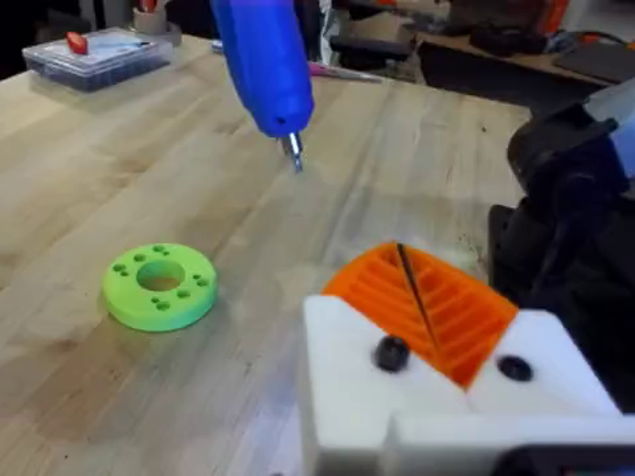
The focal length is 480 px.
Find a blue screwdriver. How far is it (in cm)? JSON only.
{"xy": [257, 21], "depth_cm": 25.3}
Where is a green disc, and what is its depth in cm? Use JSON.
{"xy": [160, 283], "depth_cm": 39.9}
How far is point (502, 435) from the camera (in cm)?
9.5
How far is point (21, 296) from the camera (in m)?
0.378
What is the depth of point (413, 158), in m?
0.643
